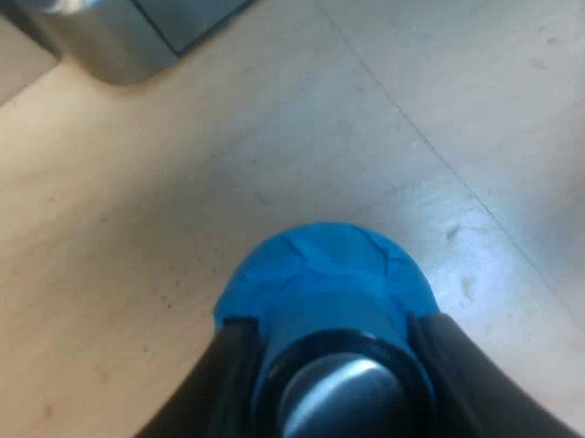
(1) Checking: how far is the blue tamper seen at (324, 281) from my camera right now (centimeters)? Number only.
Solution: 12.6
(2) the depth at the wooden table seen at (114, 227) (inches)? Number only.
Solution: 8.2
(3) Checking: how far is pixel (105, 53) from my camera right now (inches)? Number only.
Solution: 7.0
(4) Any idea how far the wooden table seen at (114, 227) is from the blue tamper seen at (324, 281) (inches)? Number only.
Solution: 4.1
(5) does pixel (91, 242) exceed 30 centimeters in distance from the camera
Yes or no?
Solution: no
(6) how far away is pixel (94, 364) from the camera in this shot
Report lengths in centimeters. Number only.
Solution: 20.6
